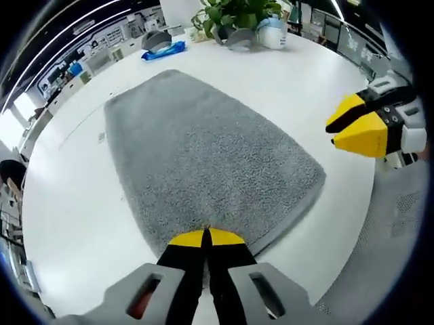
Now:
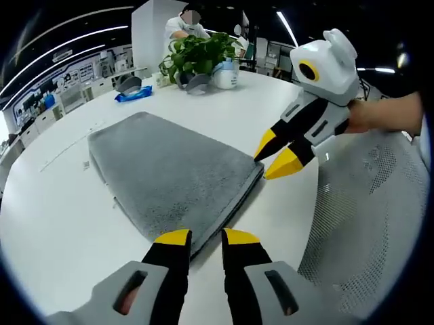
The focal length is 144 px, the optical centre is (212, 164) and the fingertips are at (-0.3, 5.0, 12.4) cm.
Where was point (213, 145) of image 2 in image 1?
[260, 125]
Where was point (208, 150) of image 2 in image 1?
[252, 130]
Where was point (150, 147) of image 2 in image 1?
[175, 119]
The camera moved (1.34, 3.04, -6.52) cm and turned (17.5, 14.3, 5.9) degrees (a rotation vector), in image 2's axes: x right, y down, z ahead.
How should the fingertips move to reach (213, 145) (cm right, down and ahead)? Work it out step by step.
Match in image 1: (260, 125)
Lens distortion: too large to triangulate
Depth ≈ 24.3 cm
Right of the camera = (x − centre x) × depth ÷ focal length = (213 − 212) × 24.3 ÷ 144 = 0.2 cm
Down from the camera = (y − centre y) × depth ÷ focal length = (145 − 164) × 24.3 ÷ 144 = -3.2 cm
Offset = (right, down, depth) − fingertips = (0.2, -3.2, 24.3) − (-0.3, 5.0, 12.4) = (0.5, -8.2, 11.9) cm
Between the fingers? no
